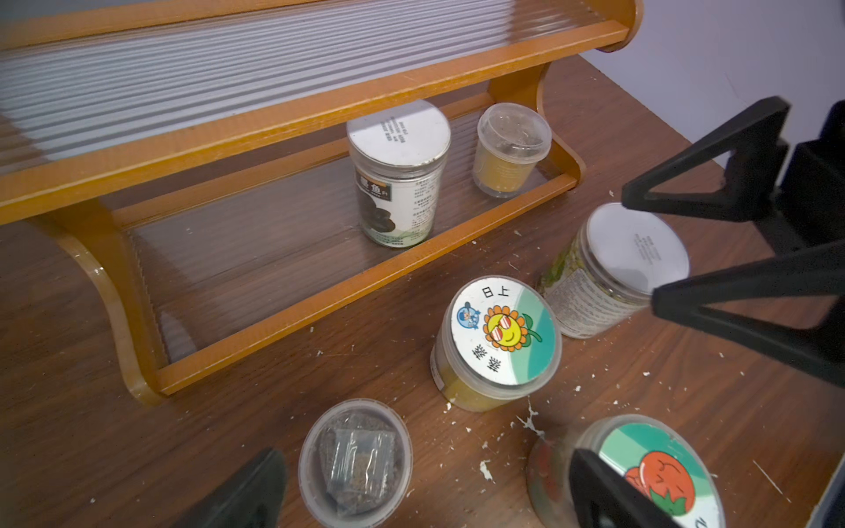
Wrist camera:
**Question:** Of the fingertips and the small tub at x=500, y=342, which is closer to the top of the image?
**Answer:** The small tub at x=500, y=342 is closer to the top edge than the fingertips.

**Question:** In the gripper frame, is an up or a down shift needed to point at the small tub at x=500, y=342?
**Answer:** In the gripper frame, the vertical direction toward the small tub at x=500, y=342 is down.

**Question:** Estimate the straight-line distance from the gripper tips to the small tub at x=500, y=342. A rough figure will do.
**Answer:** From the end effector fingertips to the small tub at x=500, y=342 it is 12 centimetres.

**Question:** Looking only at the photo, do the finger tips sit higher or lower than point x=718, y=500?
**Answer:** In the photo, the finger tips appear higher than point x=718, y=500.

